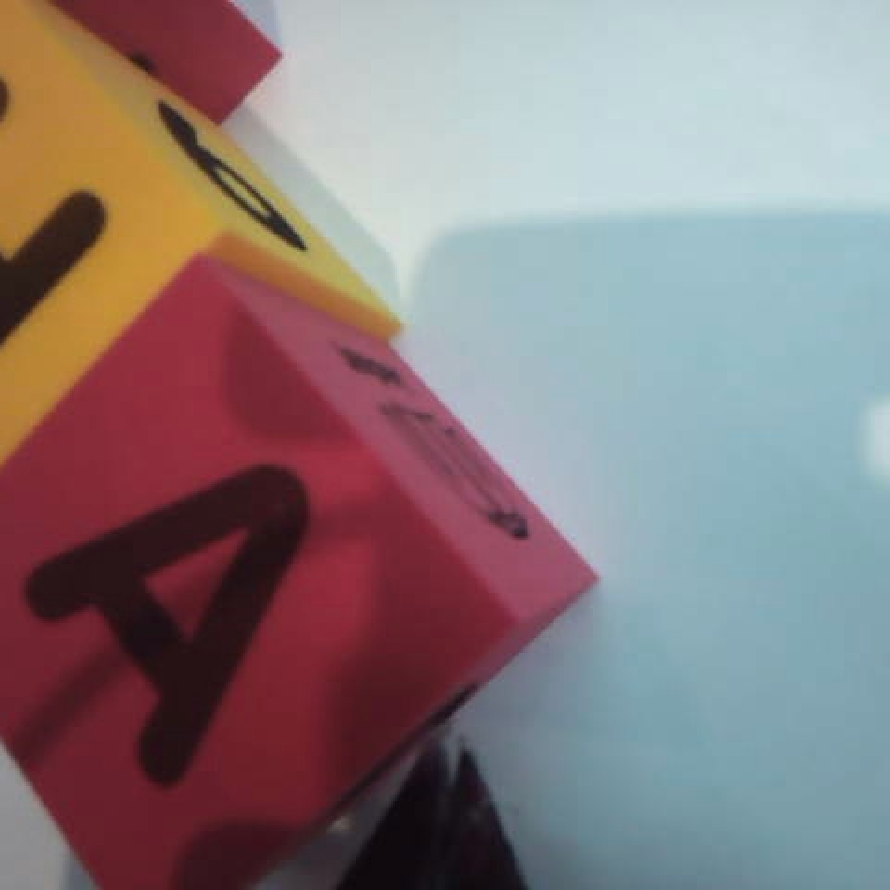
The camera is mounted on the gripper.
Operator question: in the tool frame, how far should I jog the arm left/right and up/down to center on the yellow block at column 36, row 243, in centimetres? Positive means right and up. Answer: (-4.5, 5.2)
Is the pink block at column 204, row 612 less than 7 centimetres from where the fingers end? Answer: yes
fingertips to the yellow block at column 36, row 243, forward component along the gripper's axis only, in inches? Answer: 1.0
